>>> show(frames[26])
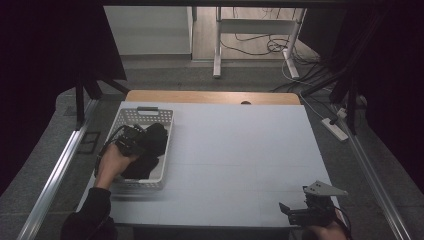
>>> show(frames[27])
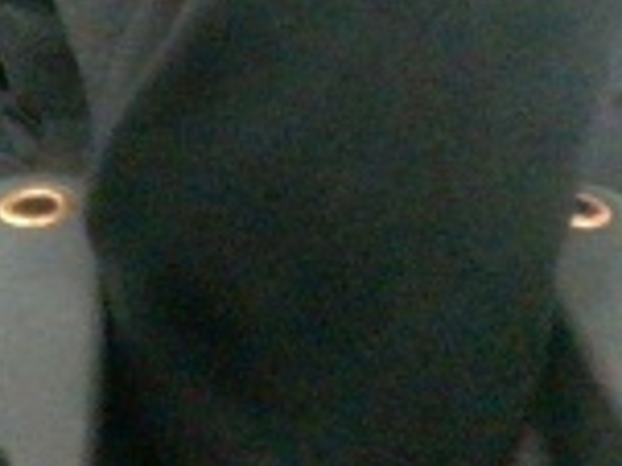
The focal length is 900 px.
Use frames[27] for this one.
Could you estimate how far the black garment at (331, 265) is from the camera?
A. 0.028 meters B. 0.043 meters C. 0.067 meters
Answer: C.
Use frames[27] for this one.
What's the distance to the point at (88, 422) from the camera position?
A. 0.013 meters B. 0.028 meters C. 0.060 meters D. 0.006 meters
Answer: C.
